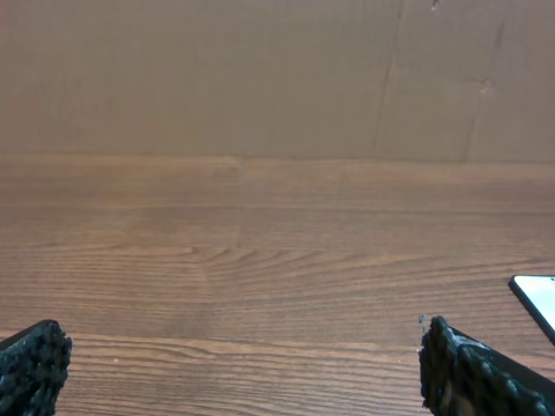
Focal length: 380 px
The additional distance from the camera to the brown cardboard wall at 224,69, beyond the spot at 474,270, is 16.9 cm.
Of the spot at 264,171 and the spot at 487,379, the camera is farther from the spot at 264,171.
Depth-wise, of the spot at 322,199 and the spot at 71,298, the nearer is the spot at 71,298.
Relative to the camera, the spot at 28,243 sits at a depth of 39.5 cm.
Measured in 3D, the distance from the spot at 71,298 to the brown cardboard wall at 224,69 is 38.7 cm.
